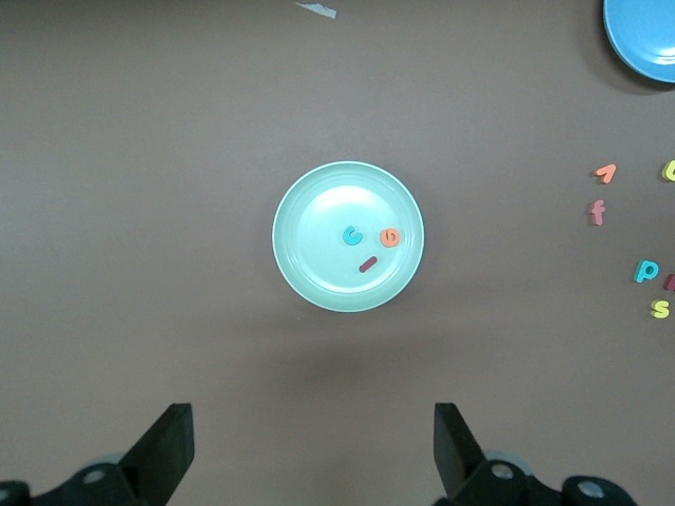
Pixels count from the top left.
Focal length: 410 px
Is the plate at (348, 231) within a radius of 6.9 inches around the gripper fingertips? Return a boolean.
False
